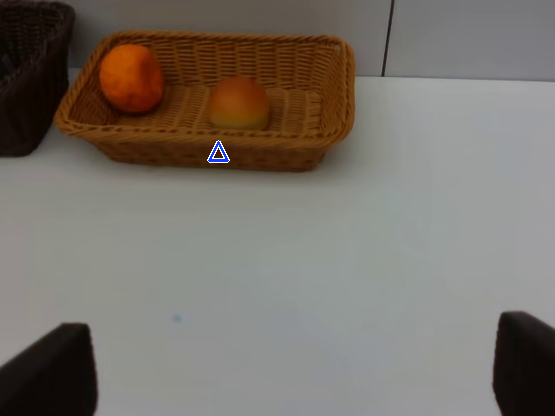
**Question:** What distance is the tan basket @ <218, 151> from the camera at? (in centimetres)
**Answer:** 51.2cm

